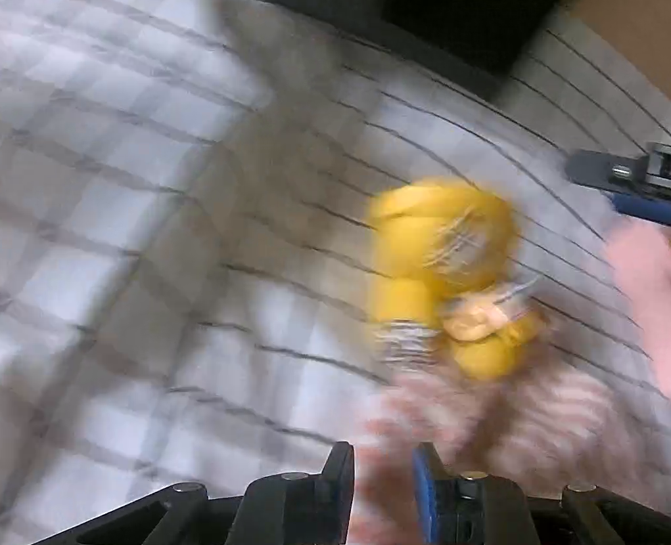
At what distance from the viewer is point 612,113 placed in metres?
0.446

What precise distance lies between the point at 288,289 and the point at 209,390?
7.8 cm

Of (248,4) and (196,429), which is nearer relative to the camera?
(196,429)

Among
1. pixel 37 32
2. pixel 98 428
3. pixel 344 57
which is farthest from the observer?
pixel 344 57

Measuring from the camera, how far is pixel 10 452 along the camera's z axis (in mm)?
150

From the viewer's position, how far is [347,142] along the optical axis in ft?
1.276

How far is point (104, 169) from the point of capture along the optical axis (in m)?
0.232

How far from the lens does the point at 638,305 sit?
419 mm

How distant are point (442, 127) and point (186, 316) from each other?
294 millimetres

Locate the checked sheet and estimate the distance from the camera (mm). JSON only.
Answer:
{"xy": [52, 178], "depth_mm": 221}

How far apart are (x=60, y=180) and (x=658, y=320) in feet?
1.580

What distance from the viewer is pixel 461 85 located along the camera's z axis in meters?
0.341

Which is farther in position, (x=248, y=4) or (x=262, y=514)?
(x=248, y=4)

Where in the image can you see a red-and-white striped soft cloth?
[486,421]

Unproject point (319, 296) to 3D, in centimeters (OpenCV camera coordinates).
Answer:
(-0.9, 1.3, 27.5)

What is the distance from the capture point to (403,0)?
31.4 cm

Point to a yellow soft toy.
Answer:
(440, 270)

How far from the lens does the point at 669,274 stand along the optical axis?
392 millimetres

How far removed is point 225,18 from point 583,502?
13.30 inches

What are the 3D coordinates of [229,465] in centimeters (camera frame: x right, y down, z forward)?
(-4.6, 7.9, 19.1)
